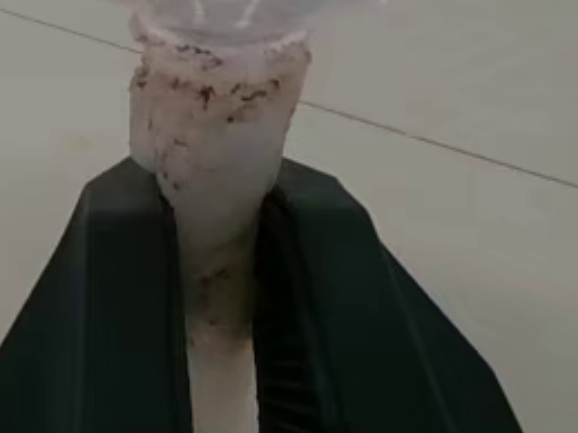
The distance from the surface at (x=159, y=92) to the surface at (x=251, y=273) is twenty-two millimetres.
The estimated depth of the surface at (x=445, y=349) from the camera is seventy-three millimetres.
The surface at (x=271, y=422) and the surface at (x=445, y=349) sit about eighteen millimetres from each other.
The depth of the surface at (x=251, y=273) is eighty-nine millimetres.
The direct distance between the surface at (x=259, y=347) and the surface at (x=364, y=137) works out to one hundred forty-three millimetres.
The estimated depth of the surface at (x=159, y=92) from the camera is seventy-six millimetres.
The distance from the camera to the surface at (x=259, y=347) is eighty-seven millimetres.
